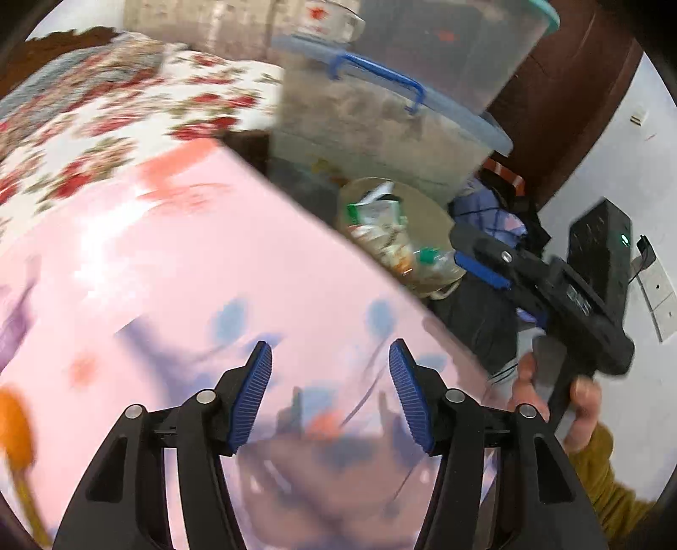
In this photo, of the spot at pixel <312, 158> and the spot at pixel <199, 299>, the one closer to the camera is the spot at pixel <199, 299>.
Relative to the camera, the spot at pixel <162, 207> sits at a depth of 0.244m.
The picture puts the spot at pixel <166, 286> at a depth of 0.194m.
